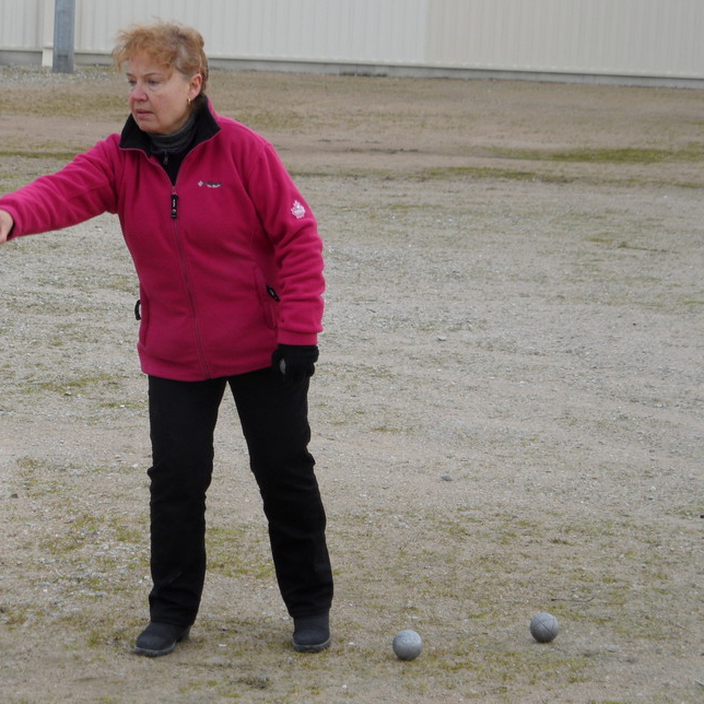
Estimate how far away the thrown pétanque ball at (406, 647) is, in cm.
746.0
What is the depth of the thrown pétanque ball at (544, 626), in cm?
771.0
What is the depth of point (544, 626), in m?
7.673
